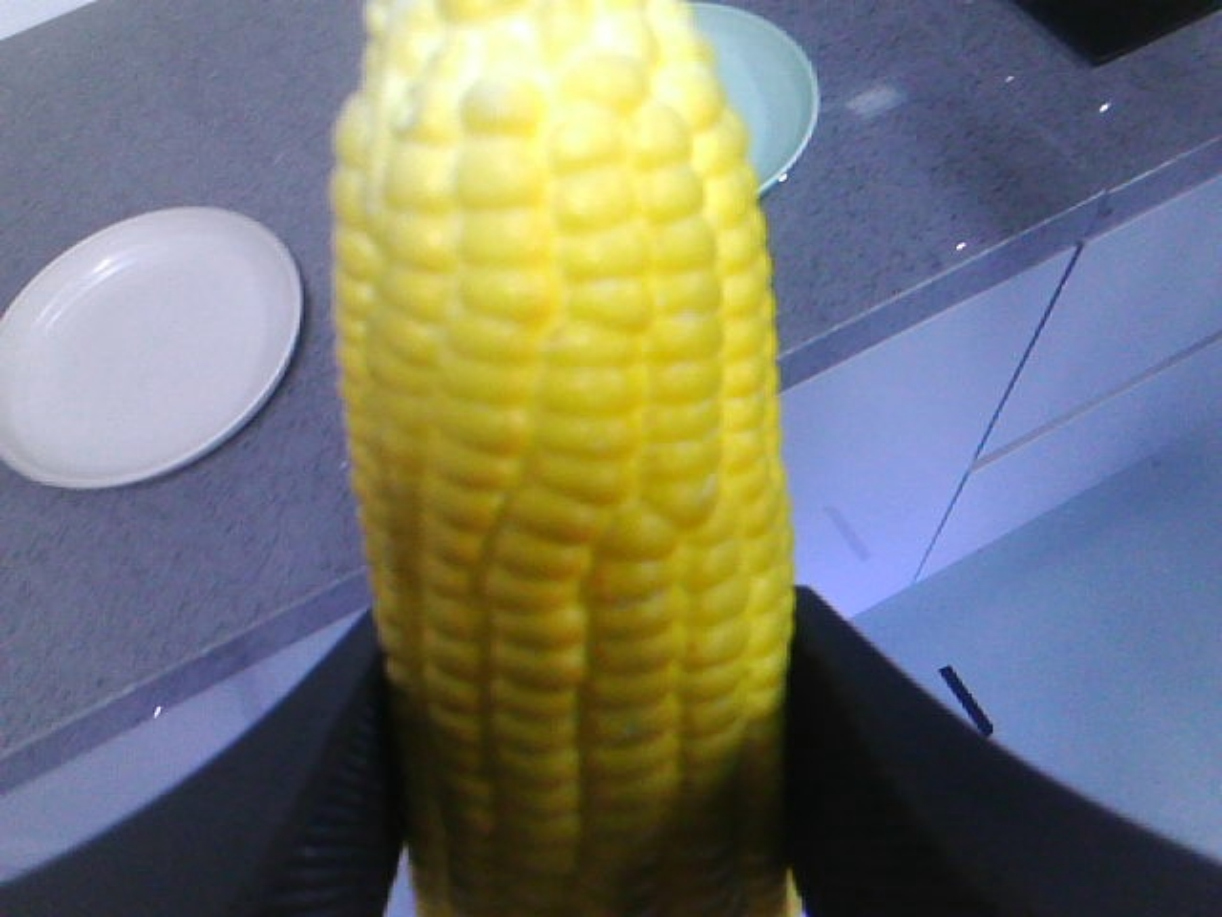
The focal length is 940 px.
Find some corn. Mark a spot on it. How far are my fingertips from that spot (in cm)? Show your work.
Where the fingertips would meet: pixel (595, 649), depth: about 12.0 cm
Corn: pixel (554, 291), depth: about 8.0 cm
Forward = object depth - fingertip depth = 8.0 - 12.0 = -4.0 cm
Right of the fingertips: about -0.4 cm
Down from the fingertips: about -4.1 cm
Total distance = sqrt(forward^2 + right^2 + down^2) = sqrt((-4.0)^2 + (-0.4)^2 + (-4.1)^2) = 5.7 cm
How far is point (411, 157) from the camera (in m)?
0.081
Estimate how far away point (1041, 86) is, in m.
0.610
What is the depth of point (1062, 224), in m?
0.569
